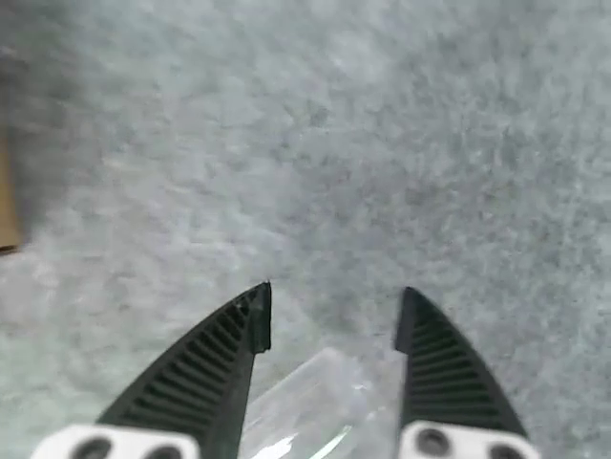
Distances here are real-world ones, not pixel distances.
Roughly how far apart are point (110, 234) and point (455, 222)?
4.62 inches

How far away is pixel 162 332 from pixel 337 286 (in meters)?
0.062

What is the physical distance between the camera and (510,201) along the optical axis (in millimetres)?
148

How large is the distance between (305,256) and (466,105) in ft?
0.245

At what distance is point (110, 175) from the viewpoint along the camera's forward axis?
0.476ft

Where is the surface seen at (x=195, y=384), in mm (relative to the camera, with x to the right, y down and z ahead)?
(-25, 33, 92)

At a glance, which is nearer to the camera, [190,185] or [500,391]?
[500,391]

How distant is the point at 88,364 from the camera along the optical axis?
0.147m

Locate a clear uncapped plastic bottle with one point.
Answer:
[310,406]

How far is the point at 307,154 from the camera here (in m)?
0.146

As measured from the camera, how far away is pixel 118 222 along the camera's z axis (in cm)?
14.6

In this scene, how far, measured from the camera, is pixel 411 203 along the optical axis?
0.147m

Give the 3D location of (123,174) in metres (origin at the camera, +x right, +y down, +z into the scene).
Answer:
(-0.064, -0.019, 0.145)

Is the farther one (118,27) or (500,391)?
(118,27)

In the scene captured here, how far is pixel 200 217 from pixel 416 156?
7.7cm

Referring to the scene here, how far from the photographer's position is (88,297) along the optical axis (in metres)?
0.146

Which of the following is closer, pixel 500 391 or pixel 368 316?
pixel 500 391

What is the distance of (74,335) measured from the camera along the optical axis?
5.77 inches
